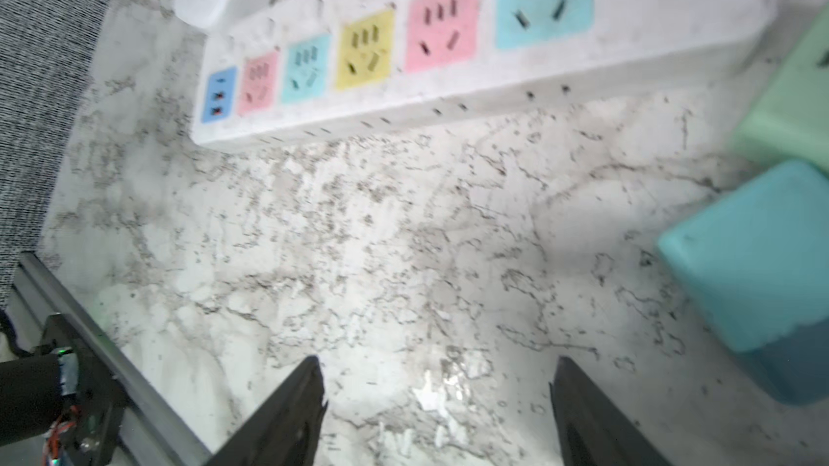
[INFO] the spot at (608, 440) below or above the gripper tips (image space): below
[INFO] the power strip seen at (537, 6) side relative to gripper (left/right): right
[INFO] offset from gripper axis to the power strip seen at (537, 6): 3.5 centimetres to the right; 9.1 centimetres up
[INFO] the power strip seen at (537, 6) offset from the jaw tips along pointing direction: 7.7 centimetres
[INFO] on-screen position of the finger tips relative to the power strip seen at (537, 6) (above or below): below
